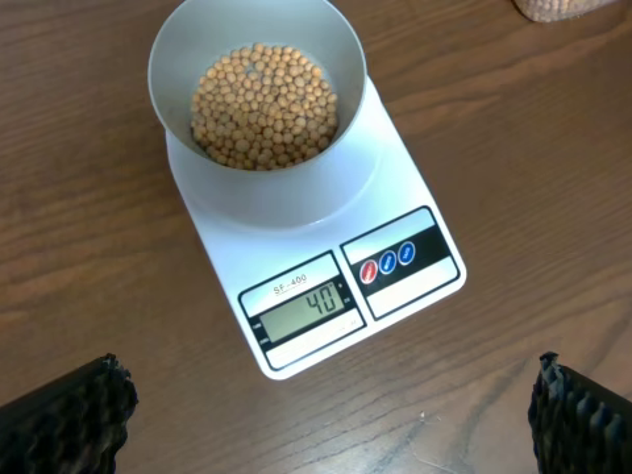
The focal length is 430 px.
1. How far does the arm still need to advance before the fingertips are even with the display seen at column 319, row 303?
Looks like 16.1cm.
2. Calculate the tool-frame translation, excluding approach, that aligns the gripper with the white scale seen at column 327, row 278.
The gripper should go 0.5cm left and 7.5cm down.
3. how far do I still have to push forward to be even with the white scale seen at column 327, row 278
17.0cm from the fingertips.
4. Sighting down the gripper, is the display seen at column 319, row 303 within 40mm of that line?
nope
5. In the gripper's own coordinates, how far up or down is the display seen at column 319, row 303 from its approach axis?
Move 8.9cm down.
